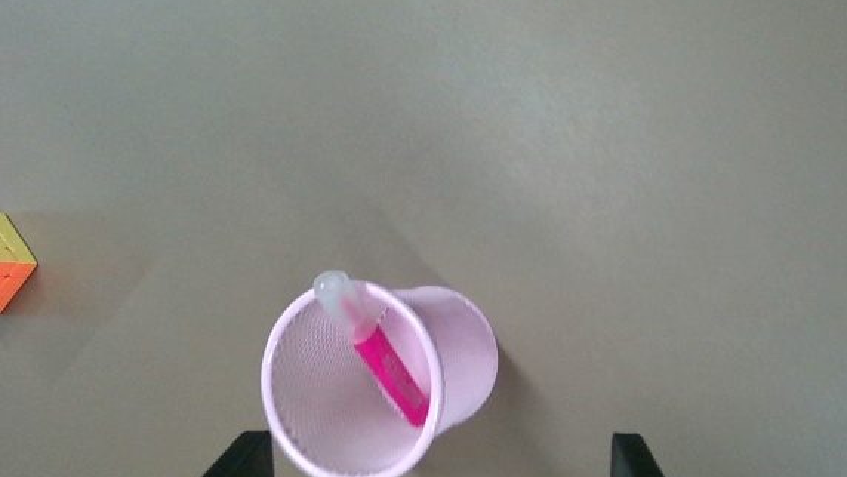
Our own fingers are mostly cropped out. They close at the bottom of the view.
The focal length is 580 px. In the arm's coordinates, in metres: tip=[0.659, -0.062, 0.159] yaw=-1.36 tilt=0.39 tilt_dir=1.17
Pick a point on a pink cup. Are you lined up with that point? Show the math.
Pink cup: at (333, 422)
Where the gripper would land: (551, 400)
Gap right in the image ≈ -0.098 m
Gap up in the image ≈ -0.007 m
Image right, in the arm's axes = (cos(yaw), sin(yaw)) = (cos(-1.36), sin(-1.36)) = (0.209, -0.978)
Image up, in the arm's axes = (-sin(yaw), cos(yaw)) = (0.978, 0.209)
Move = gap right * image right + gap up * image up = -0.098 * (0.209, -0.978) + (-0.007) * (0.978, 0.209) = (-0.027, 0.094) m
Target = tip + move = (0.659, -0.062) + (-0.027, 0.094) = (0.632, 0.032) m
Length of the move = sqrt((-0.027)^2 + 0.094^2) = 0.098 m
Lined up (within 0.02 m)? 0.098 >= 0.02, so no
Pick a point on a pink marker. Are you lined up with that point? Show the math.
Pink marker: at (333, 288)
Where the gripper would land: (551, 400)
Gap right in the image ≈ -0.068 m
Gap up in the image ≈ 0.056 m
Image right, in the arm's axes = (cos(yaw), sin(yaw)) = (cos(-1.36), sin(-1.36)) = (0.209, -0.978)
Image up, in the arm's axes = (-sin(yaw), cos(yaw)) = (0.978, 0.209)
Move = gap right * image right + gap up * image up = -0.068 * (0.209, -0.978) + 0.056 * (0.978, 0.209) = (0.041, 0.078) m
Target = tip + move = (0.659, -0.062) + (0.041, 0.078) = (0.700, 0.016) m
Length of the move = sqrt(0.041^2 + 0.078^2) = 0.088 m
Lined up (within 0.02 m)? 0.088 >= 0.02, so no
